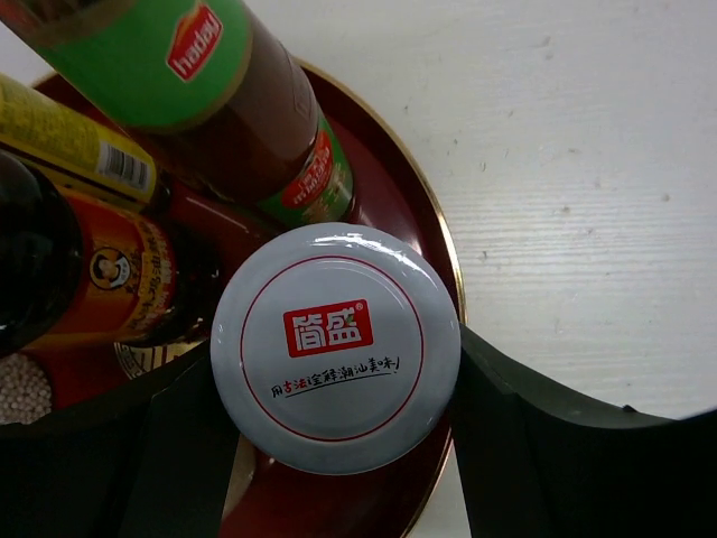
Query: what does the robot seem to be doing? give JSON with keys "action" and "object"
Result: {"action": "grasping, either picking up or placing", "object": "jar with a white lid"}
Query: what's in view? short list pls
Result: white-lidded jar, sauce bottles, yellow container, red tray, black gripper fingers
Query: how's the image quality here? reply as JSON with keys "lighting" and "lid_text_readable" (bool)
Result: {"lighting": "dim", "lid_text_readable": true}
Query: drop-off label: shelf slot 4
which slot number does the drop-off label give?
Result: slot 4
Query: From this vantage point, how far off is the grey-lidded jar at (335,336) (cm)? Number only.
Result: 10.0
